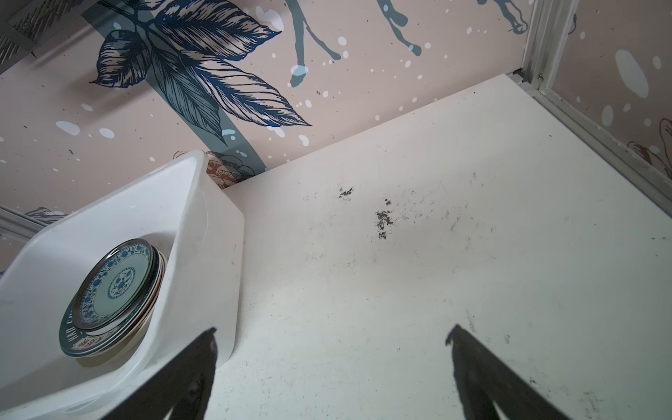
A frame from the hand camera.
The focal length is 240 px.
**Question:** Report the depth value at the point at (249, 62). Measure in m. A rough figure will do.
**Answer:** 0.41 m.

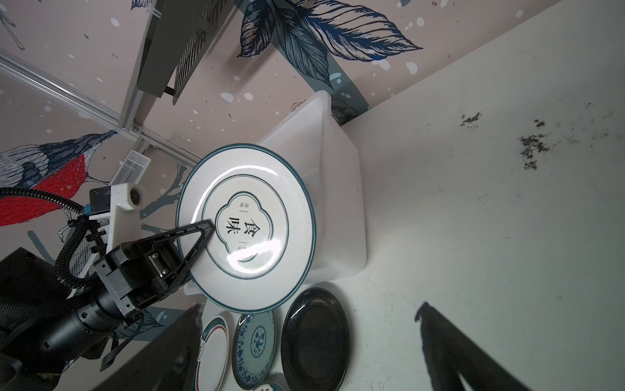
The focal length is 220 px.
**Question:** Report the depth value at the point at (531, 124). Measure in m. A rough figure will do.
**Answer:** 0.28 m.

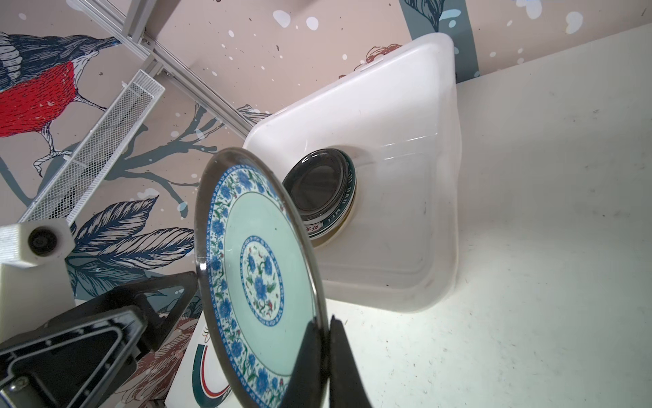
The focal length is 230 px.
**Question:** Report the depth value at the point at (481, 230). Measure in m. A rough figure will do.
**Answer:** 0.29 m.

